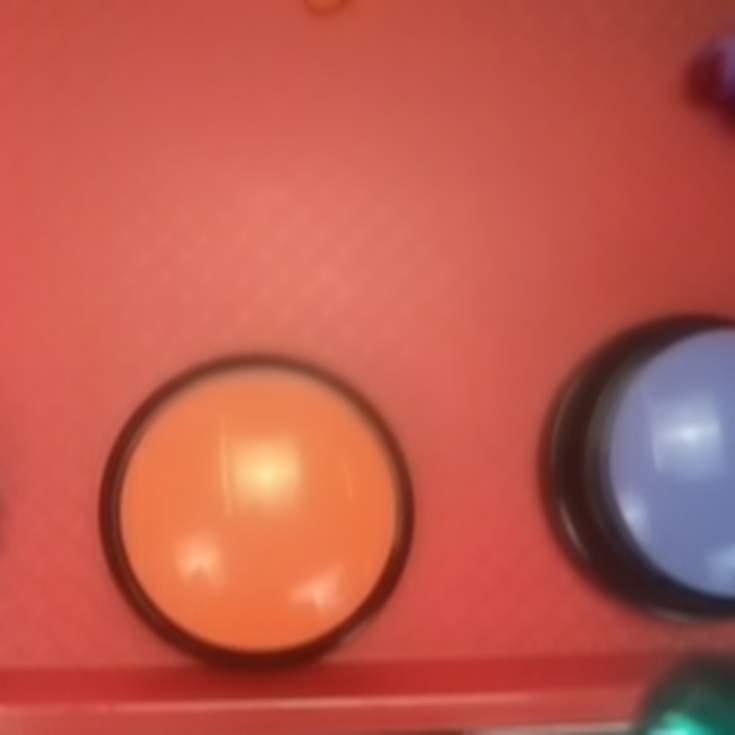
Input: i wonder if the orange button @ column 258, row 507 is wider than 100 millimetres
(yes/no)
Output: No
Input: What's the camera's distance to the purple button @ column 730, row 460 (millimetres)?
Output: 262 millimetres
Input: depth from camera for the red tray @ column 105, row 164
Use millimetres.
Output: 304 millimetres
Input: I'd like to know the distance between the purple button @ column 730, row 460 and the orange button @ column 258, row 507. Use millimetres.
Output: 124 millimetres
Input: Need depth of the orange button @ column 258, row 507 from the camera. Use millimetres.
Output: 259 millimetres
